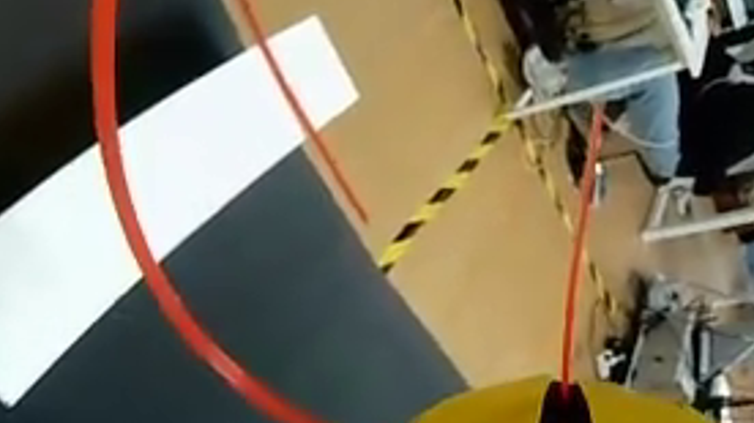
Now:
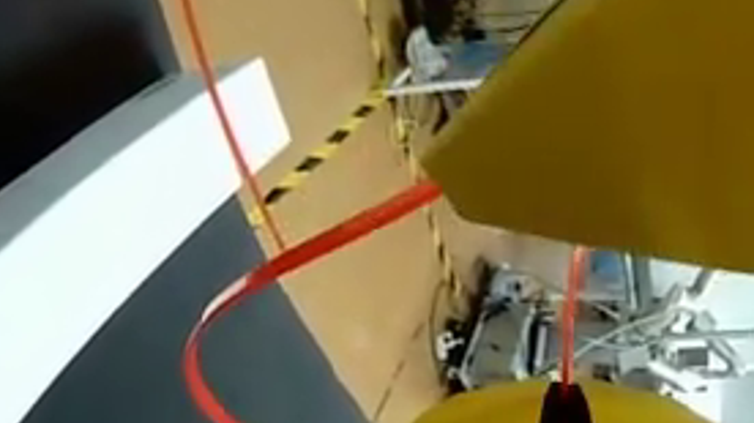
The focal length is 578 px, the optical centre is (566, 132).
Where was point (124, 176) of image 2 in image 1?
[166, 126]
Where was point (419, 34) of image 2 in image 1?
[533, 53]
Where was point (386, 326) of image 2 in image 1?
[544, 349]
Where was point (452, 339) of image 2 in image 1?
[612, 356]
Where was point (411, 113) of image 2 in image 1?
[540, 133]
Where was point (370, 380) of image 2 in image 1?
hidden
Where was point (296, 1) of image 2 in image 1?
[402, 38]
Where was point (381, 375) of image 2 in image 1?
hidden
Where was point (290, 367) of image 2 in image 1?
[403, 363]
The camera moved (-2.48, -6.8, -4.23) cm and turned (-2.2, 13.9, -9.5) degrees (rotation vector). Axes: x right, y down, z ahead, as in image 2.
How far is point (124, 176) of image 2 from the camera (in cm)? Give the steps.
Same point in image 1: (166, 126)
Lens distortion: too large to triangulate
Estimated depth ~ 21.8 cm
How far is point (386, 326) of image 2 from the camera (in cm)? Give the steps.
Same point in image 1: (544, 349)
Lens distortion: too large to triangulate
Estimated depth ~ 197.0 cm
